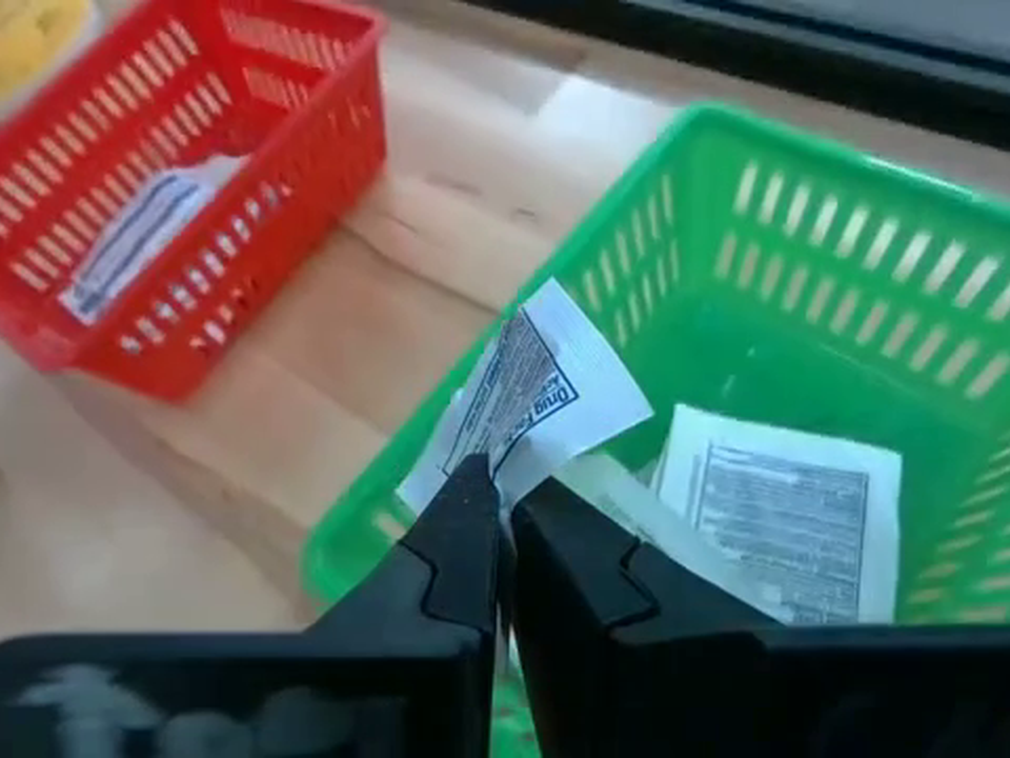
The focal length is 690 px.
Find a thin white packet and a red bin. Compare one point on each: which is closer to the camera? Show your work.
Thin white packet: at (550, 399), depth ≈ 10.4 cm
Red bin: at (219, 76), depth ≈ 29.4 cm
Compare the depths: 10.4 < 29.4
Answer: thin white packet
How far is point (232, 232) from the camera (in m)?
0.21
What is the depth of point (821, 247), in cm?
17.5
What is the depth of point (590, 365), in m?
0.10
